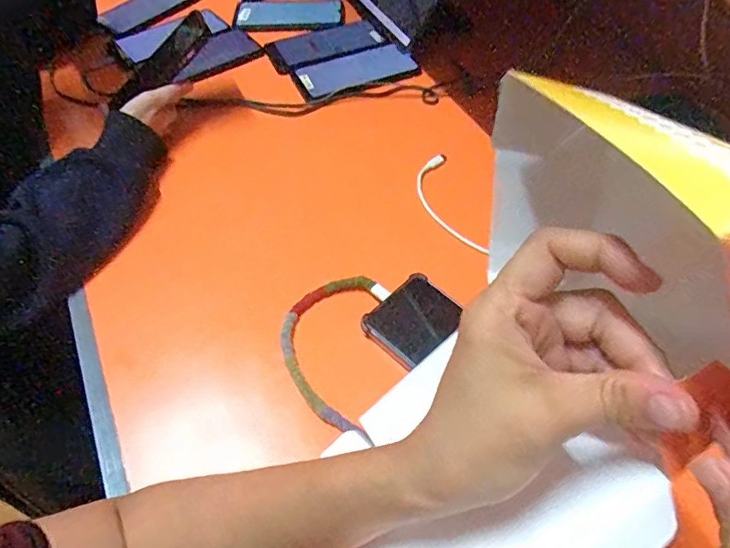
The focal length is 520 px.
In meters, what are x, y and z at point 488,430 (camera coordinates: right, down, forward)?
(0.045, 0.057, 0.188)

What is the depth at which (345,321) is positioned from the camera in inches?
18.93

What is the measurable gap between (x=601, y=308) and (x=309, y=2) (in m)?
0.789

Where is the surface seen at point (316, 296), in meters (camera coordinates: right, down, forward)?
(-0.045, 0.021, 0.488)

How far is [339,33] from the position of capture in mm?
745

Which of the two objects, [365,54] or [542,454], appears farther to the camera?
[365,54]

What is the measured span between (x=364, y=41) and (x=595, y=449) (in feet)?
2.223

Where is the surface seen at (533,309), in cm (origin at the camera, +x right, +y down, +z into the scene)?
(6.2, 1.3, 19.1)

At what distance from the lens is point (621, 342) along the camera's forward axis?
0.190 meters

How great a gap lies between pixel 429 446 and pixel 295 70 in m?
0.646

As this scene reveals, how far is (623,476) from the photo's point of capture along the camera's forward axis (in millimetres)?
198

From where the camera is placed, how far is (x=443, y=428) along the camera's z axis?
0.647 feet

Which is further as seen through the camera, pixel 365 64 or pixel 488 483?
pixel 365 64

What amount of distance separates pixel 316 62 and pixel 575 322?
25.24 inches

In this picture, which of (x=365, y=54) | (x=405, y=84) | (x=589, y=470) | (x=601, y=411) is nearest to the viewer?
(x=601, y=411)

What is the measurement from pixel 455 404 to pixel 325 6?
79.1cm

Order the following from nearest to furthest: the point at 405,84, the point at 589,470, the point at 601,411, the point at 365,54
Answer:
the point at 601,411 < the point at 589,470 < the point at 405,84 < the point at 365,54

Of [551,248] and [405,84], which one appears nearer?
[551,248]

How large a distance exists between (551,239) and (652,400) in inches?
2.51

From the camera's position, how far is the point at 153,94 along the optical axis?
564 mm

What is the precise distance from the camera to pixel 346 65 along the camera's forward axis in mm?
742

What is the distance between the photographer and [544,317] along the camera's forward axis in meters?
0.194

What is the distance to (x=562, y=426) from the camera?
18.1 centimetres
